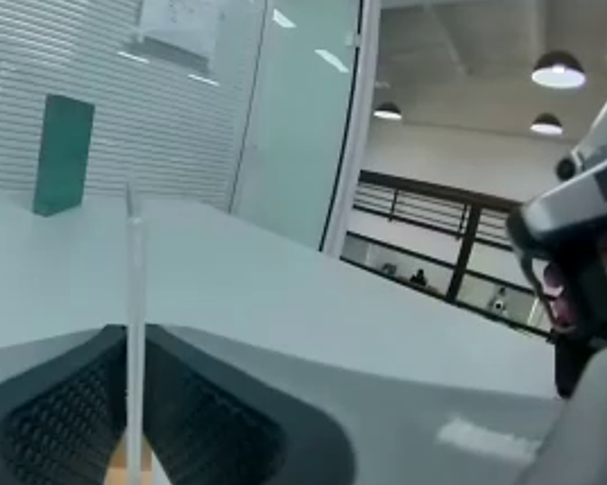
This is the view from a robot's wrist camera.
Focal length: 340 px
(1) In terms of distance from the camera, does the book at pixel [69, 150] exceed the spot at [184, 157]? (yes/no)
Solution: no
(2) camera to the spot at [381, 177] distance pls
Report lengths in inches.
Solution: 94.8 inches or so.
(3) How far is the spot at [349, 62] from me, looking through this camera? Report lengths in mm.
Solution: Maybe 1982 millimetres.
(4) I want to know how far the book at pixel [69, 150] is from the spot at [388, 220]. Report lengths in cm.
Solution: About 234.4 centimetres.
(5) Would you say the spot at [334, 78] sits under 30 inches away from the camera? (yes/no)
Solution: no
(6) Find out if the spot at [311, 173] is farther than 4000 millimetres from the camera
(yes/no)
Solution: no
